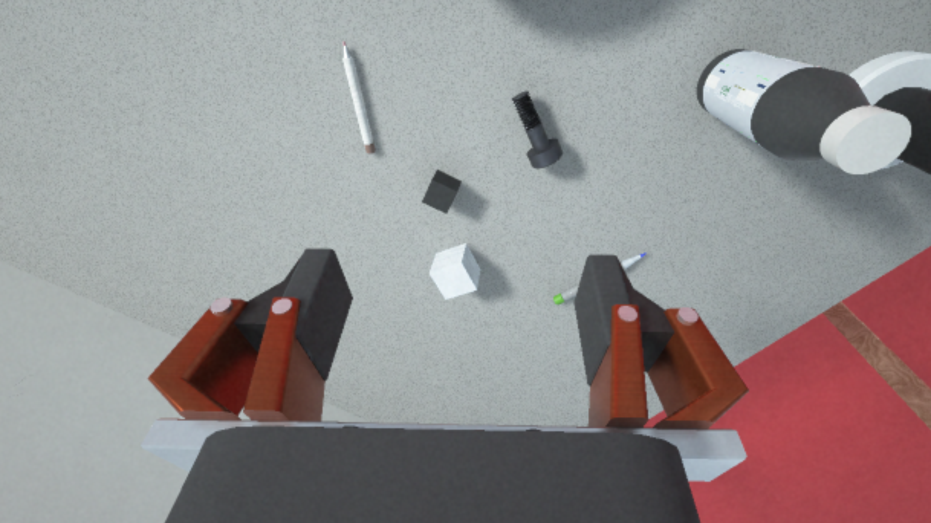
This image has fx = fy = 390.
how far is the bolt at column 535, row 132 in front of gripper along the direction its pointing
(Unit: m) about 0.227 meters
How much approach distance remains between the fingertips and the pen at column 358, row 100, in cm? about 25.6 centimeters
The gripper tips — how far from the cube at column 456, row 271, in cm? about 28.3 centimeters
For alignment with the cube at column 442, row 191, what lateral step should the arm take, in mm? left 39 millimeters
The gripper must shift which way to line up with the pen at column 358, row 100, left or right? left
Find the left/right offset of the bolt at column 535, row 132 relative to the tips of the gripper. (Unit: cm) right 4.5 centimeters
